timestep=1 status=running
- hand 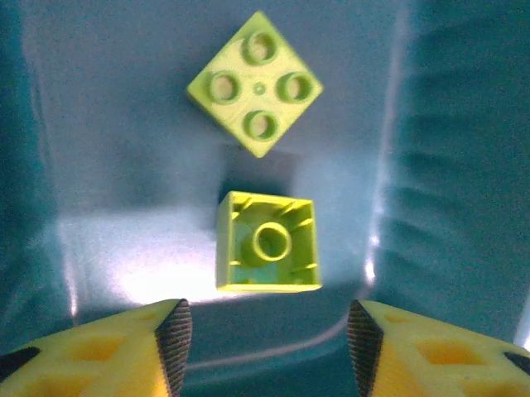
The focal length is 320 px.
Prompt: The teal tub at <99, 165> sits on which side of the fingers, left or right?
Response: left

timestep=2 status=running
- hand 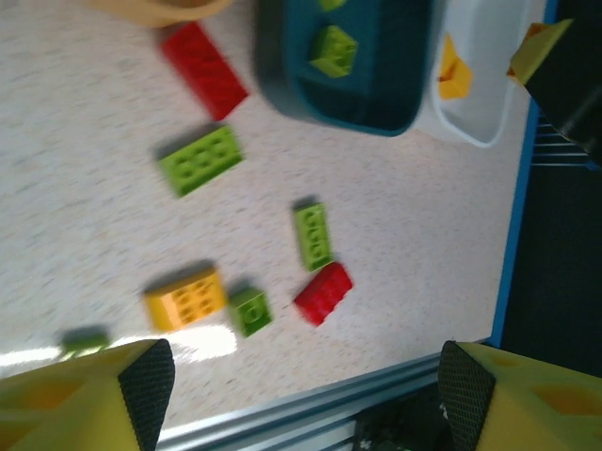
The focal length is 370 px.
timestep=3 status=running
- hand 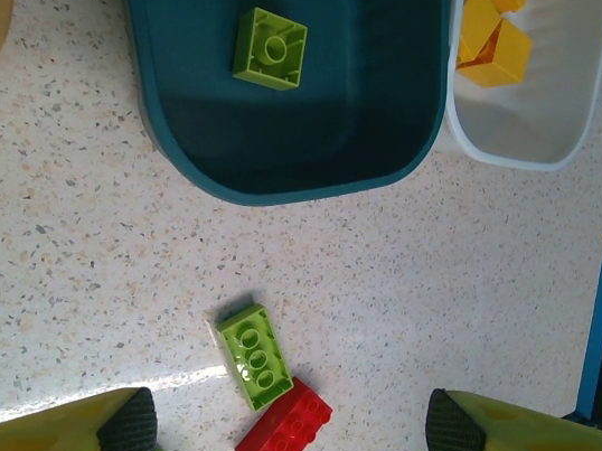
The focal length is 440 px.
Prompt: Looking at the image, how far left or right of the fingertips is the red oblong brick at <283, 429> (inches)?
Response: left 0.2 in

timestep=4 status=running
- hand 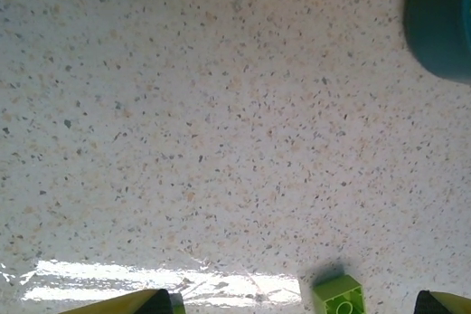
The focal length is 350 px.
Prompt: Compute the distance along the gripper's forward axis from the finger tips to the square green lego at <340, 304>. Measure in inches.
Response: approx. 4.5 in

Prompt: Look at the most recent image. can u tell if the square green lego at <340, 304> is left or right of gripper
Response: right

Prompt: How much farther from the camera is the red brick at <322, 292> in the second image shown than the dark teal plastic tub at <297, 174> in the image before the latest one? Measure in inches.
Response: 4.8 in

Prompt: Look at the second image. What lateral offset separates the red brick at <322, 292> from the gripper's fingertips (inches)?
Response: right 0.6 in

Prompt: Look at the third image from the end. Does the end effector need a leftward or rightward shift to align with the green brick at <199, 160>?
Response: left

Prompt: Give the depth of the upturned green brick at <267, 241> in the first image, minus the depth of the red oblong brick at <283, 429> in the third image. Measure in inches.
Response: -6.5 in

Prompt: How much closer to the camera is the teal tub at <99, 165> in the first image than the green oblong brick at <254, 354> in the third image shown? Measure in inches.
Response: 6.6 in

